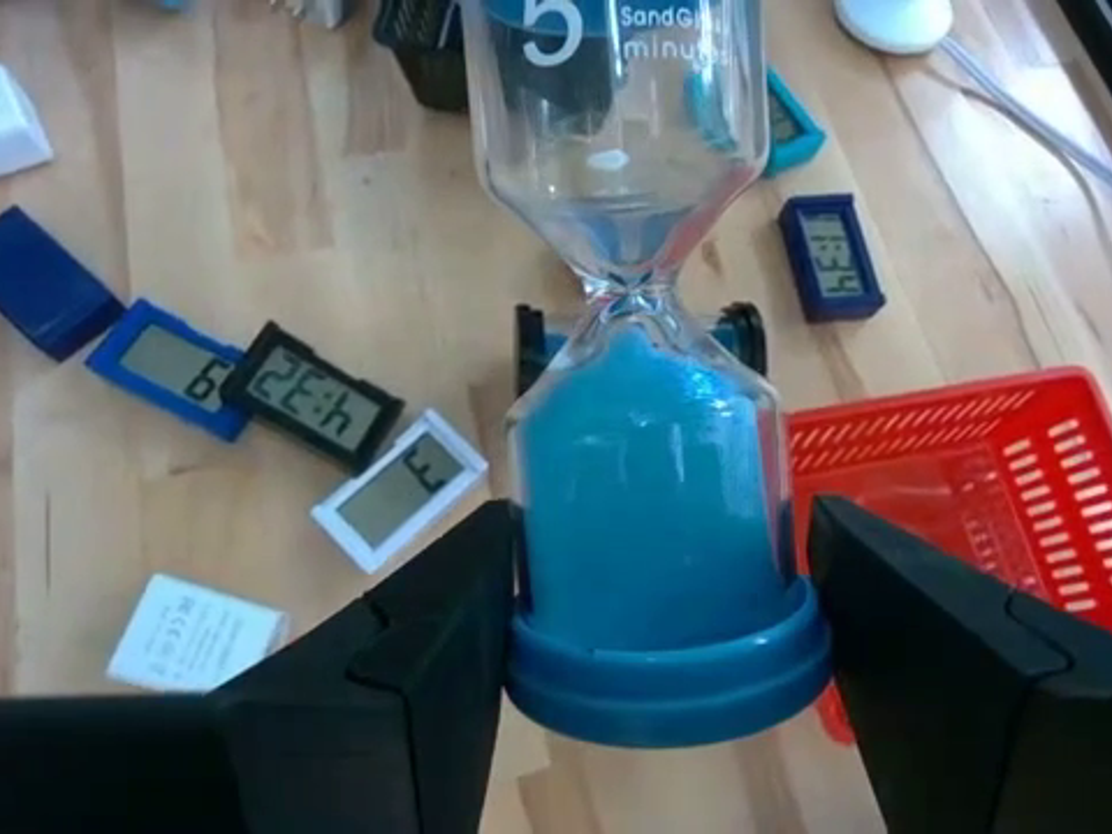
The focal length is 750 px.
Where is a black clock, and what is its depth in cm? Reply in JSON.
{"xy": [288, 385], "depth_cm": 29.0}
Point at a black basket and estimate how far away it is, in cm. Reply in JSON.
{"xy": [427, 35], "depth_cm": 33.0}
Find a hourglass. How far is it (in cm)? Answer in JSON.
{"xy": [668, 628], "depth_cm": 8.2}
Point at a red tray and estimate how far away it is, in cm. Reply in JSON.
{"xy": [983, 462], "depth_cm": 34.1}
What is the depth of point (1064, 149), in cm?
41.7
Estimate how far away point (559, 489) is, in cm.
8.7
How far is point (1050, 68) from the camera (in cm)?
43.9
